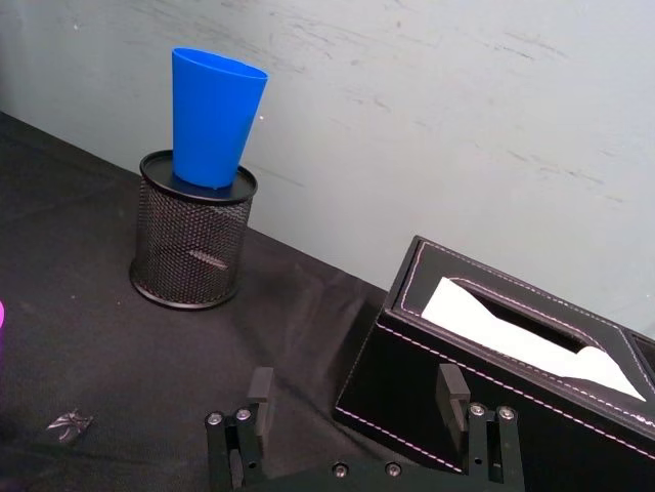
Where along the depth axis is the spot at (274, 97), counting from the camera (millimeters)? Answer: ~698mm
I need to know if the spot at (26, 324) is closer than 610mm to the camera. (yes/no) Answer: Yes
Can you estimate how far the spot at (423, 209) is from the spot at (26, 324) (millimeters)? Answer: ~579mm
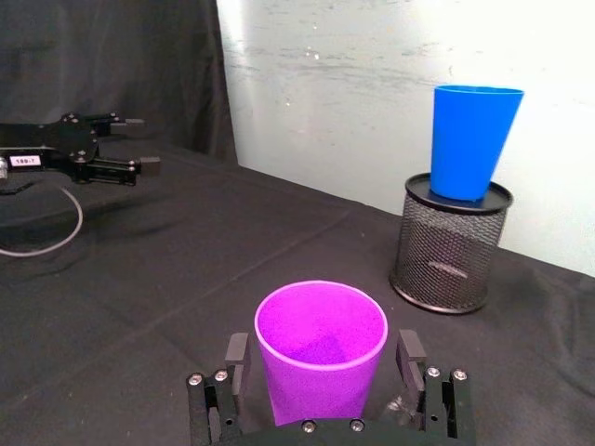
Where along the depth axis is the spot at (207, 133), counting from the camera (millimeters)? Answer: ~946mm
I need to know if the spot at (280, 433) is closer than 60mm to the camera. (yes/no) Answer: No
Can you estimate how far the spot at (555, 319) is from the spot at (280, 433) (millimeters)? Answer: ~308mm
